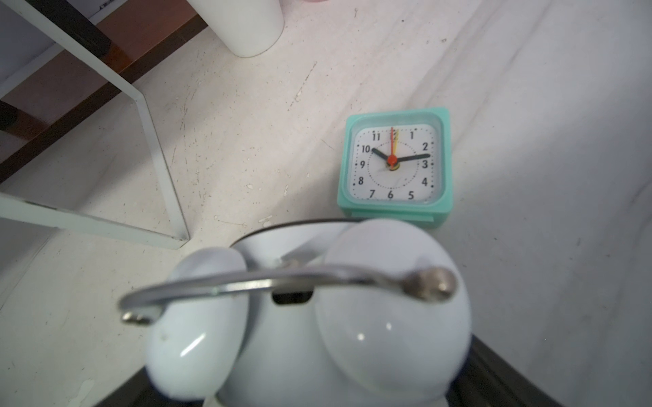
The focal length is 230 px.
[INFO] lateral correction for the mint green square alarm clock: Right
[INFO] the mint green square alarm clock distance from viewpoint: 13 centimeters
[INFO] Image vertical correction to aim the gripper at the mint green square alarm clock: Up
